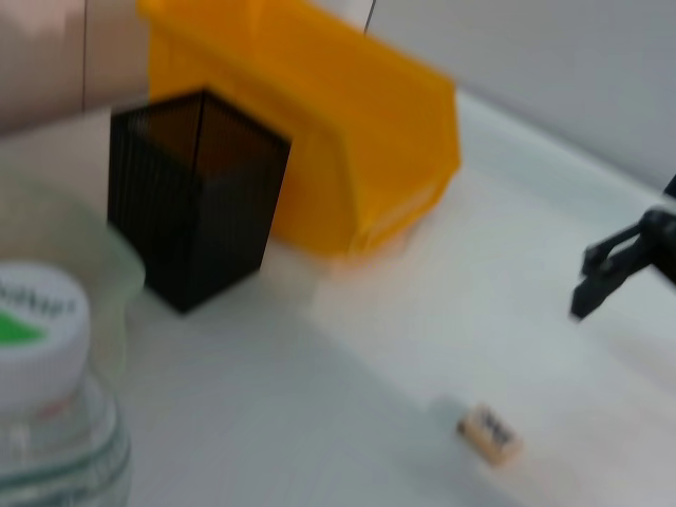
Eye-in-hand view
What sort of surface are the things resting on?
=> A smooth white tabletop
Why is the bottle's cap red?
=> It isn't; the cap is white with a green mark.
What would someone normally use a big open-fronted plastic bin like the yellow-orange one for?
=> Storing and sorting small items
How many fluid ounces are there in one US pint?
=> 16 fluid ounces
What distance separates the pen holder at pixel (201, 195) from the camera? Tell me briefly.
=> The pen holder at pixel (201, 195) sits about 33.2 centimeters away.
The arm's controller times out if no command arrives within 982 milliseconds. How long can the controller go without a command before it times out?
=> It can go 982 milliseconds without a command before timing out.
